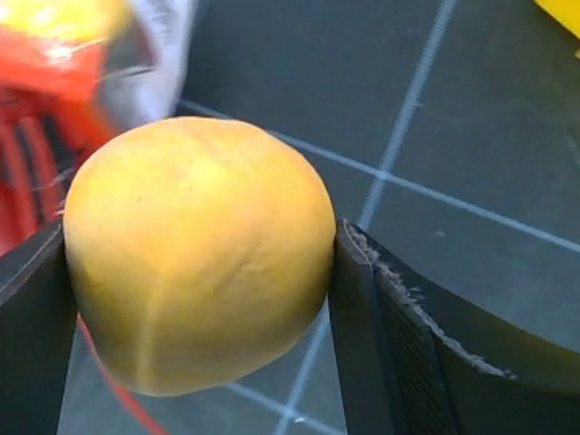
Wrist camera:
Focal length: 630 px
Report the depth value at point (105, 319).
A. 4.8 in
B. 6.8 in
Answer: A. 4.8 in
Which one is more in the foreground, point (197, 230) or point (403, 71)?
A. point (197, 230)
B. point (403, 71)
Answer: A. point (197, 230)
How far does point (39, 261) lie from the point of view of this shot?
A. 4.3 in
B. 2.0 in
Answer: A. 4.3 in
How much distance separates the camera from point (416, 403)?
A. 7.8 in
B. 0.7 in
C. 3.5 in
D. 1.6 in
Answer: C. 3.5 in
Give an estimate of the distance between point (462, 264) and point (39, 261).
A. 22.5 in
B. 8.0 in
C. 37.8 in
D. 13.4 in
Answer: B. 8.0 in
